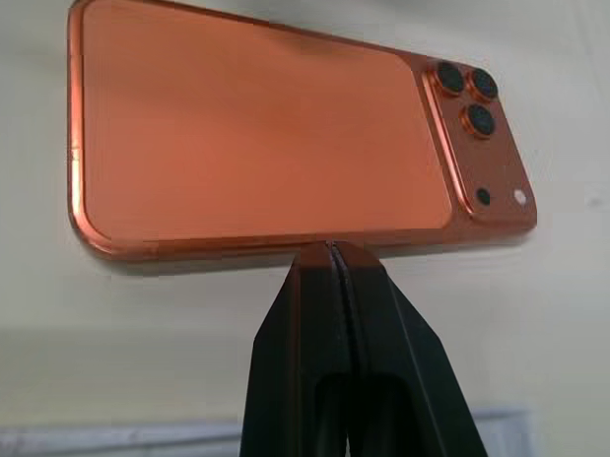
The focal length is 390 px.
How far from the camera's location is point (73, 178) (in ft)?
0.305

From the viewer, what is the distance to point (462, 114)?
0.516 feet

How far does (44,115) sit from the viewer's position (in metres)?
0.098

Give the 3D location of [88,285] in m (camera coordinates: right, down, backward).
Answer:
(-0.052, 0.014, -0.091)

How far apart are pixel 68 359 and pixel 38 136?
55 mm

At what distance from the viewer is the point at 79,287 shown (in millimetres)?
90

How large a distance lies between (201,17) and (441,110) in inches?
3.73

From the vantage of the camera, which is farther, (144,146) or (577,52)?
(577,52)

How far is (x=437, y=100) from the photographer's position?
15.4 cm

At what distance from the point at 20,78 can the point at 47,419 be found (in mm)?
84

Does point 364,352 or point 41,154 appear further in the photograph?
point 41,154

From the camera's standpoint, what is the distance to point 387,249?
130mm

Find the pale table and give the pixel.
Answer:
(537, 327)

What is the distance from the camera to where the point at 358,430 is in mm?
62

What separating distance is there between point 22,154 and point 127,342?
0.053 m

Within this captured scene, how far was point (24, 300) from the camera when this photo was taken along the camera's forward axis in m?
0.085

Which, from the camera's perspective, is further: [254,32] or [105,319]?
[254,32]

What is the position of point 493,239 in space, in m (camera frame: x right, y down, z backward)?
(0.073, 0.004, -0.153)
